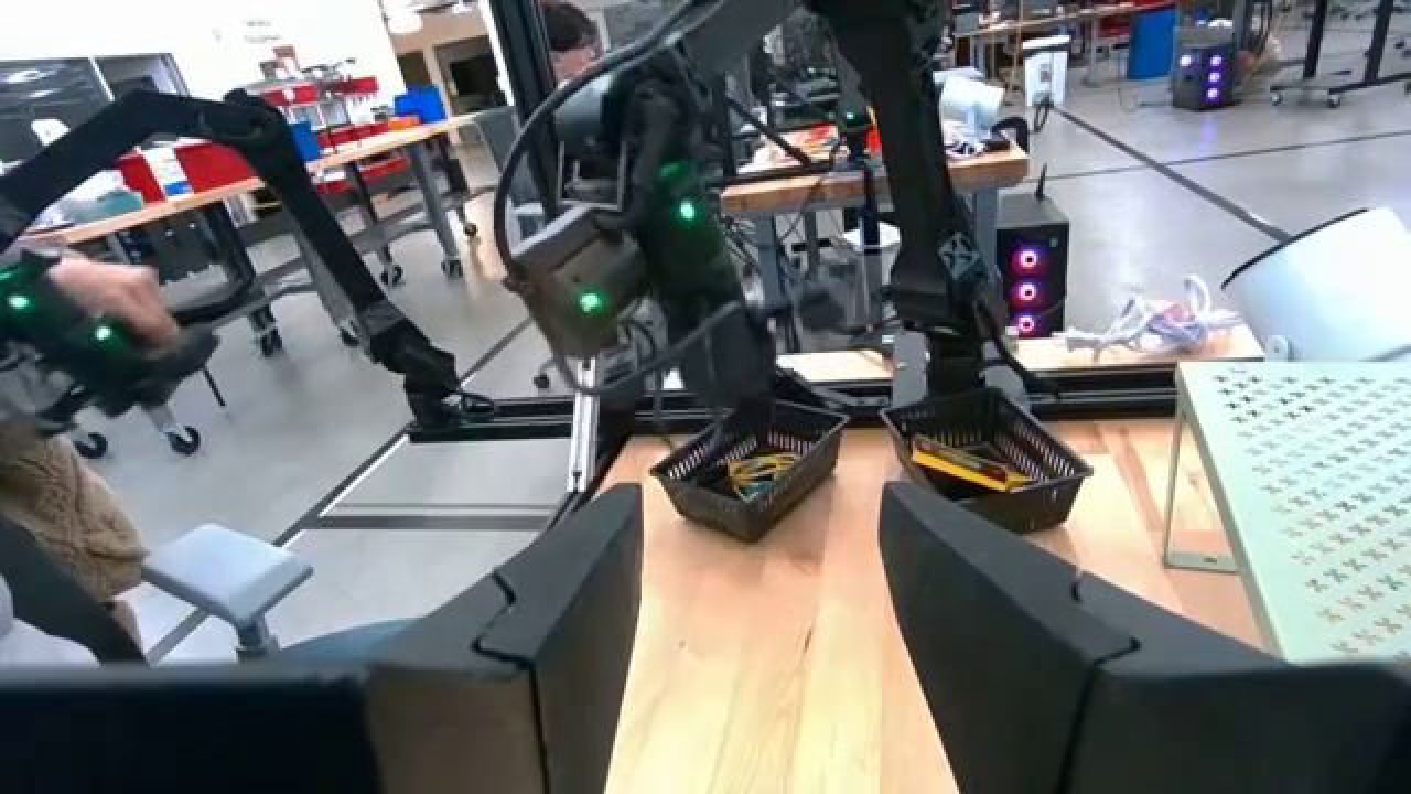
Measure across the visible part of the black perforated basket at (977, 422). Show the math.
True size ≈ 16.8 cm
Edge pixels: (903, 406), (1075, 500)
Size in pixels = sqrt((1075 - 903)^2 + (500 - 406)^2) = 196 px
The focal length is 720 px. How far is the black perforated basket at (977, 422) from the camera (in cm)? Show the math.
Depth = focal length * true size / size in pixels = 720 * 16.8 / 196 = 61.7 cm
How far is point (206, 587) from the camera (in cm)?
80.4
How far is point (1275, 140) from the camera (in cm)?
434.1
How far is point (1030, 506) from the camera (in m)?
0.52
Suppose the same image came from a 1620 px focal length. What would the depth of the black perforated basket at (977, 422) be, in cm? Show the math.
Depth = focal length * true size / size in pixels = 1620 * 16.8 / 196 = 138.9 cm
